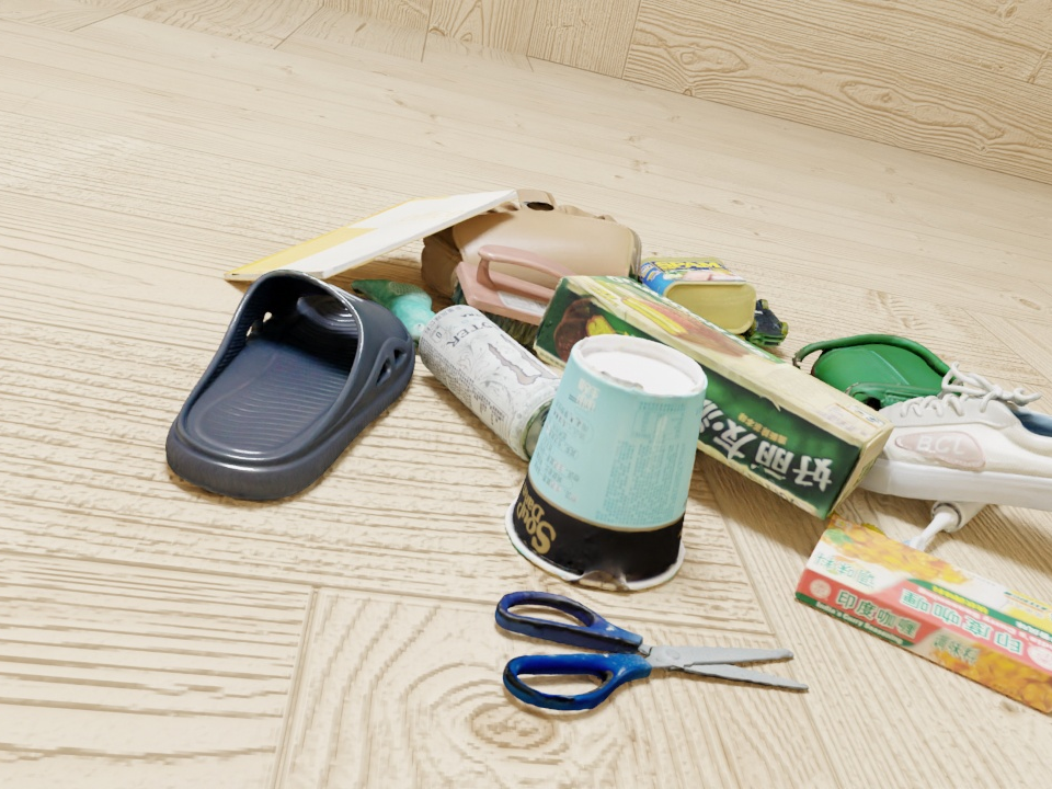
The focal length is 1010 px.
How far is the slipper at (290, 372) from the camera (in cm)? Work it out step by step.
Edge pixels: (343, 290), (227, 497)
True size across the view ≈ 15.4 cm
Size in the image = √((343 - 227)² + (497 - 290)²) = 237 px
Depth = focal length × true size / size in the image = 1010 × 15.4 / 237 = 65.6 cm
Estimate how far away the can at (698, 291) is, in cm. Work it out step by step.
Edge pixels: (643, 262), (753, 322)
True size across the view ≈ 12.1 cm
Size in the image = √((753 - 643)² + (322 - 262)²) = 125 px
Depth = focal length × true size / size in the image = 1010 × 12.1 / 125 = 97.8 cm
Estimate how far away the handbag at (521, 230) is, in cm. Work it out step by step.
Edge pixels: (420, 258), (640, 238)
True size across the view ≈ 20.2 cm
Size in the image = √((640 - 420)² + (258 - 238)²) = 221 px
Depth = focal length × true size / size in the image = 1010 × 20.2 / 221 = 92.3 cm
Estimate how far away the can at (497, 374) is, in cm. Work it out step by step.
Edge pixels: (432, 318), (543, 423)
True size across the view ≈ 10.7 cm
Size in the image = √((543 - 432)² + (423 - 318)²) = 153 px
Depth = focal length × true size / size in the image = 1010 × 10.7 / 153 = 70.6 cm
